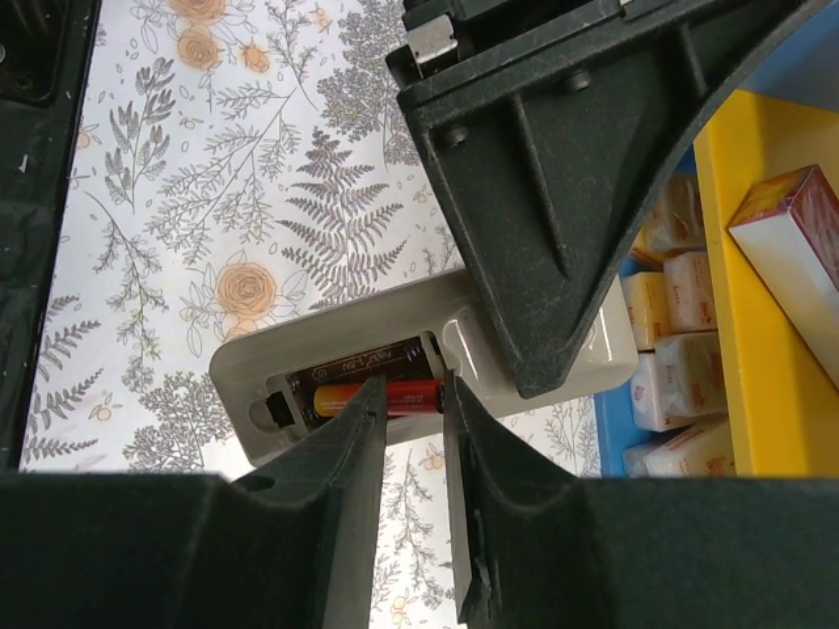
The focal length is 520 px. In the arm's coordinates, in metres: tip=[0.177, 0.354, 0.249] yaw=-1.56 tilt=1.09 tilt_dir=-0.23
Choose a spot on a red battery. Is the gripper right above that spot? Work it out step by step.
Red battery: pixel (408, 395)
Where the gripper would land: (413, 386)
Offset right in the picture ≈ -0.001 m
Offset up in the picture ≈ -0.002 m
Picture right, in the arm's axes = (cos(yaw), sin(yaw)) = (cos(-1.56), sin(-1.56)) = (0.011, -1.000)
Picture up, in the arm's axes = (-sin(yaw), cos(yaw)) = (1.000, 0.011)
Move = offset right × picture right + offset up × picture up = -0.001 × (0.011, -1.000) + (-0.002) × (1.000, 0.011) = (-0.002, 0.001) m
Goal = tip + move = (0.177, 0.354) + (-0.002, 0.001) = (0.175, 0.355) m
Length of the move = √((-0.002)² + 0.001²) = 0.002 m
Lined up (within 0.02 m)? 0.002 < 0.02, so yes
